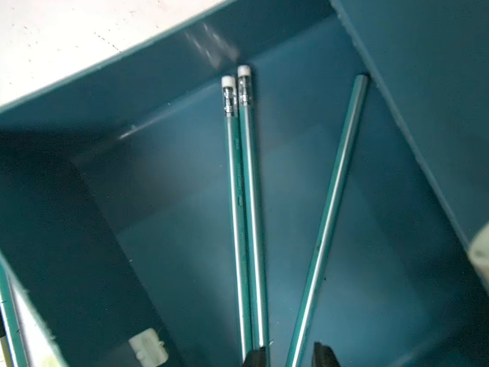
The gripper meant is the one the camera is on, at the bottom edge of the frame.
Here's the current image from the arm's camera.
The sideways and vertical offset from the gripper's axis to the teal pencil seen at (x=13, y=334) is 18.9 cm to the left and 8.4 cm down.
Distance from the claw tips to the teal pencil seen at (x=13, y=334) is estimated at 22.2 cm.
